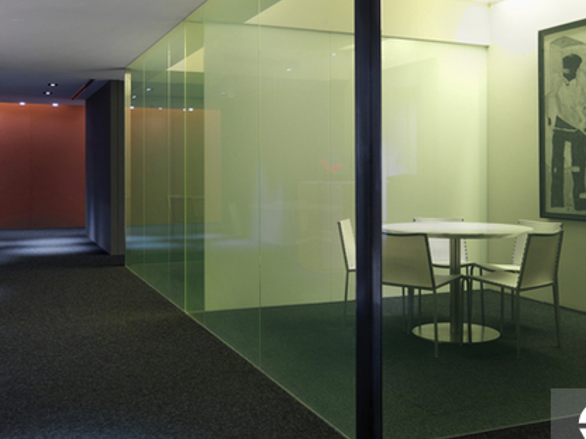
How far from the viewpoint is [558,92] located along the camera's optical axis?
3.68 m

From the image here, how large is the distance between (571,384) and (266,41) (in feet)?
9.11

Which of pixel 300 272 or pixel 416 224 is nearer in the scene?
pixel 416 224

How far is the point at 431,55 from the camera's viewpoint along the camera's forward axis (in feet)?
11.4

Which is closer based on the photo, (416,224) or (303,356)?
(416,224)

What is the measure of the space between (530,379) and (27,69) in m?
9.28

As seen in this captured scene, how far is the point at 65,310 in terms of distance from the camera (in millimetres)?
7164

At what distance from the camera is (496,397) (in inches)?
142

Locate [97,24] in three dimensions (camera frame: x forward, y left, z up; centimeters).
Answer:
(700, 198, 198)

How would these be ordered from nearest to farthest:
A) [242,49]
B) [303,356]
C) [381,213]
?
1. [381,213]
2. [303,356]
3. [242,49]

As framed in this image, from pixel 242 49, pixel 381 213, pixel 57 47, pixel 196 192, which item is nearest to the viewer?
pixel 381 213

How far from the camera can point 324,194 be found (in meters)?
3.88

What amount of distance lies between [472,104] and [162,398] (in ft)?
8.36

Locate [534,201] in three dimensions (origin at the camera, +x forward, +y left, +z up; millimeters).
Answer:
(3647, -1301, 95)

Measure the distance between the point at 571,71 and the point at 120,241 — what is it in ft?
30.4

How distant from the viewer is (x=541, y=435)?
142 inches

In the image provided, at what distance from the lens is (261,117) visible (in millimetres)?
4642

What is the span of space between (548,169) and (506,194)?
0.29 meters

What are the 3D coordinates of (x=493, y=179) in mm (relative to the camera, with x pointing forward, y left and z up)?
(3606, -1068, 214)

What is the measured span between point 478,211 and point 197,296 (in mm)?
3563

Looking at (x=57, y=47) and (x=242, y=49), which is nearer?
(x=242, y=49)

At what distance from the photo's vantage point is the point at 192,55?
648 centimetres

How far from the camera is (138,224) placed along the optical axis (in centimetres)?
941
